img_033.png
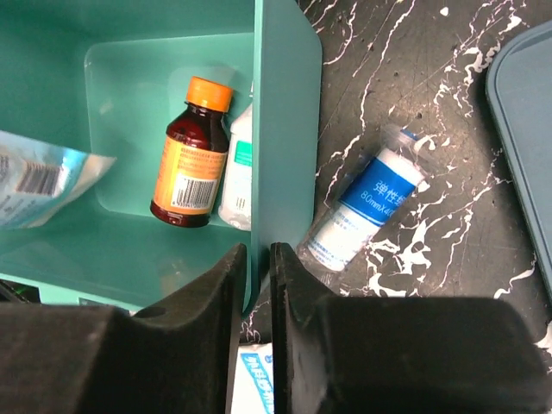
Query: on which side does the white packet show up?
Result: Left.
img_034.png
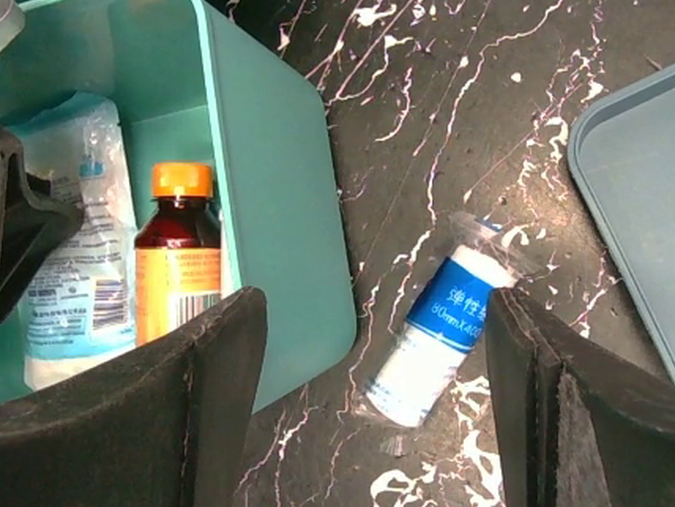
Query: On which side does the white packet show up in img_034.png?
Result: Left.
